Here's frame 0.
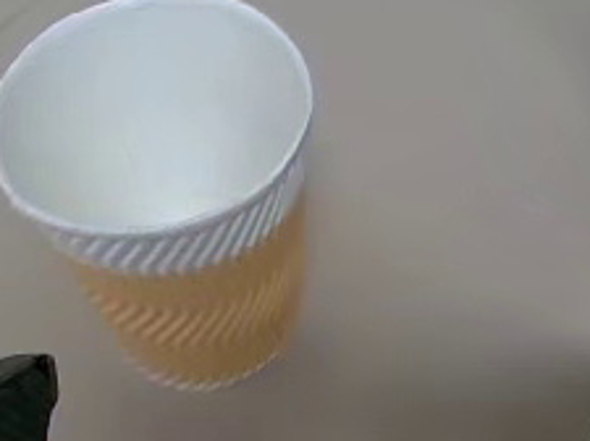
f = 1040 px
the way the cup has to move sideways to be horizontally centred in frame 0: right.
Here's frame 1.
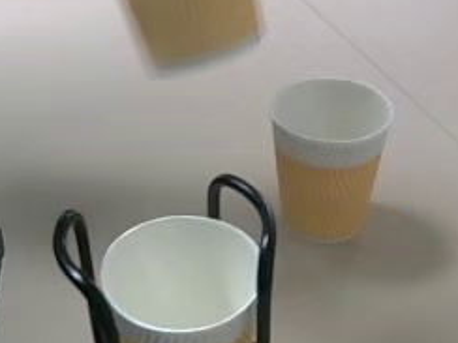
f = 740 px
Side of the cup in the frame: right.
